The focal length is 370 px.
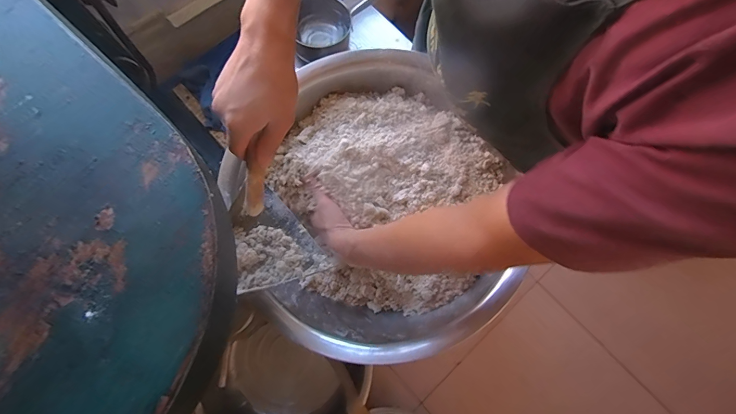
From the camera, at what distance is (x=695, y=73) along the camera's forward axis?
0.174 m

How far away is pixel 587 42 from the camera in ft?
0.743

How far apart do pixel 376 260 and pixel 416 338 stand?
127mm

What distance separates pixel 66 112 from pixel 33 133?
2.2cm

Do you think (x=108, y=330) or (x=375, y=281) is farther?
(x=375, y=281)

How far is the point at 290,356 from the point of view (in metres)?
1.184

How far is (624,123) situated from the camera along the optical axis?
21.5cm

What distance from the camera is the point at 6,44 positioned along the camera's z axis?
244mm

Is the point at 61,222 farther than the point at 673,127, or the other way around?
the point at 61,222

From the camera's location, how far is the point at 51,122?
0.231 m

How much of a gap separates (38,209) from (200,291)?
10.8cm

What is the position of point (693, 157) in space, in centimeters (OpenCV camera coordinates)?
(16.5, -2.5, 18.8)

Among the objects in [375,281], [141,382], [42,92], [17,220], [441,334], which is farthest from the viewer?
[375,281]

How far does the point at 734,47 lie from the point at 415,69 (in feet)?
1.535

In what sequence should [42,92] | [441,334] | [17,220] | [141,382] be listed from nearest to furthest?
[141,382]
[17,220]
[42,92]
[441,334]

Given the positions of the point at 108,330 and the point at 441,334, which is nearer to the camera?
the point at 108,330

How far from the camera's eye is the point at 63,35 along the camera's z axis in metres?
0.246

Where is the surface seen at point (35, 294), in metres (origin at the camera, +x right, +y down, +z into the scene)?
(-0.180, 0.047, 0.201)

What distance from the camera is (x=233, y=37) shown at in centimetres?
98.4

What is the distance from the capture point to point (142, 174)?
22.5 cm

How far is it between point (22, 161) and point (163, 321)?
0.436ft

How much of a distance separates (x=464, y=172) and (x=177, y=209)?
1.471 feet

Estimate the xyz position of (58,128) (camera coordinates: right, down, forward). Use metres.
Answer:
(-0.193, -0.049, 0.230)
